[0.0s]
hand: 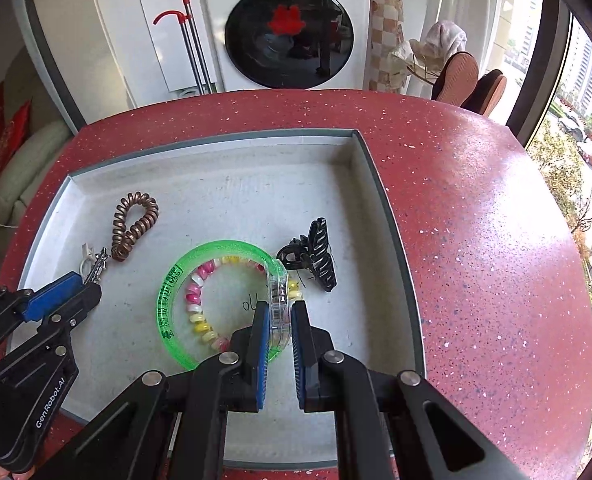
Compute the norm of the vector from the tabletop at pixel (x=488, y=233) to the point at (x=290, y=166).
around 18.5 centimeters
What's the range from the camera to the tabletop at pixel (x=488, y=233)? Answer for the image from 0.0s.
around 17.2 centimeters
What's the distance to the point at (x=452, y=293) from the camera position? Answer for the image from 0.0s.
around 14.7 centimeters
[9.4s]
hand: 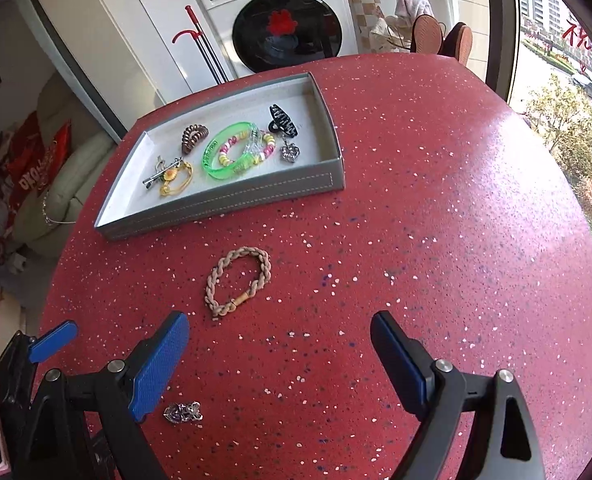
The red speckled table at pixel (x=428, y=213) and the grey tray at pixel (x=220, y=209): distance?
around 18.6 centimeters
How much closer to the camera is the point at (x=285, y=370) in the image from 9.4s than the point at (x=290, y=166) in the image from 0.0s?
5.2 centimeters
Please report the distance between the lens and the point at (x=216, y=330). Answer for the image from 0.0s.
around 13.2 centimeters
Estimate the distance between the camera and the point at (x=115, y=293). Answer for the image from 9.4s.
around 21.9 centimeters
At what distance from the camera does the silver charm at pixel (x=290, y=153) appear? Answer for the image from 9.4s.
around 24.5 centimeters
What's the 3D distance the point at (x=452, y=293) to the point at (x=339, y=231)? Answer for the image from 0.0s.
around 9.3 centimeters
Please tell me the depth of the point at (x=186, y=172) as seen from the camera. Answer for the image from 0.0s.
around 19.7 centimeters
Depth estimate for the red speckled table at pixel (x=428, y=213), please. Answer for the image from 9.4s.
around 18.7 centimeters
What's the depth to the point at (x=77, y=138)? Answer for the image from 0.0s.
around 28.9 centimeters
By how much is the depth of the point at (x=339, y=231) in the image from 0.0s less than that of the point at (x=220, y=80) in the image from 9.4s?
70.2 centimeters
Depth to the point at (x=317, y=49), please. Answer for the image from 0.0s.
around 77.1 centimeters
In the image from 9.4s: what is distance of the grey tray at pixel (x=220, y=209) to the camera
around 22.8 centimeters
